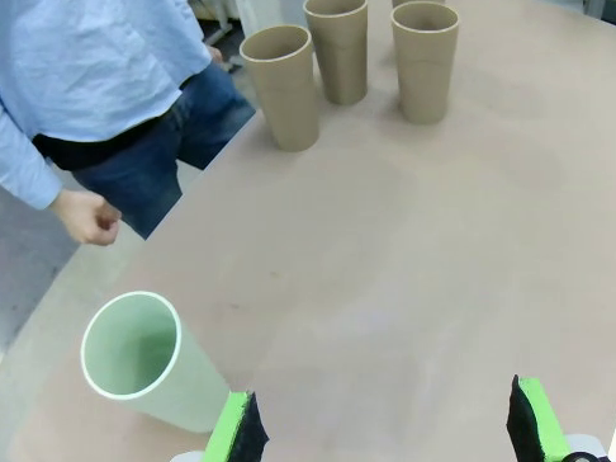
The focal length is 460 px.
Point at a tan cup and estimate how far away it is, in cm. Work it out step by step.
Location: (290, 89)
Endpoints: (257, 99), (313, 78)
Apparent size = √((313 − 257)² + (99 − 78)²) = 60 px
Actual size ≈ 7.5 cm
Distance from the camera = focal length × actual size / apparent size = 460 × 7.5 / 60 = 57.5 cm
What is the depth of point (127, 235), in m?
1.747
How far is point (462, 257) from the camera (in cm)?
51.4
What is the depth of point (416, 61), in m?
0.544
